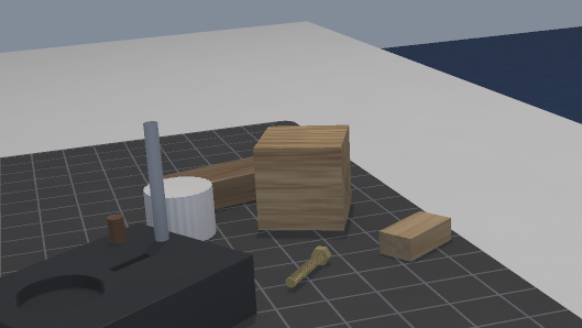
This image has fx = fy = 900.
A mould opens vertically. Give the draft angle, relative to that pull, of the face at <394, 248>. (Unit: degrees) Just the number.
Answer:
0
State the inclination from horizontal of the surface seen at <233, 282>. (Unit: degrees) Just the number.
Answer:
90
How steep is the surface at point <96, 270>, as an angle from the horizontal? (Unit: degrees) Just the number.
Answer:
0
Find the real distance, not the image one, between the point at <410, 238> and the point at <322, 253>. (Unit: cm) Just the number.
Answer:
5
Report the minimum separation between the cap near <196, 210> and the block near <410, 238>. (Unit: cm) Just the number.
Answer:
11
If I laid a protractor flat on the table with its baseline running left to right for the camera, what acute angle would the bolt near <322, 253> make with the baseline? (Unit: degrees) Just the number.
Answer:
64
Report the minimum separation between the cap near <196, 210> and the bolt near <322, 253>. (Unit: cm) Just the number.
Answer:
8
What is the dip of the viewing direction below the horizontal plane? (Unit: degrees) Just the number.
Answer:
16
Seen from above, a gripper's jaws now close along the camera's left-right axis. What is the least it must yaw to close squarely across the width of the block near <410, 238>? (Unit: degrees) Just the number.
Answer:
42
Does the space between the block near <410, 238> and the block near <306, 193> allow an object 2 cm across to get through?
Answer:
yep
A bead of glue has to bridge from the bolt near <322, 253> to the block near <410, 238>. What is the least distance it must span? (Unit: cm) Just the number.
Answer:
3
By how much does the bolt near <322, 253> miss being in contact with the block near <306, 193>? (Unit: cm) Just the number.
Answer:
5
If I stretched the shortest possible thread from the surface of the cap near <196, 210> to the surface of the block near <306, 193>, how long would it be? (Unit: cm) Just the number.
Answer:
3
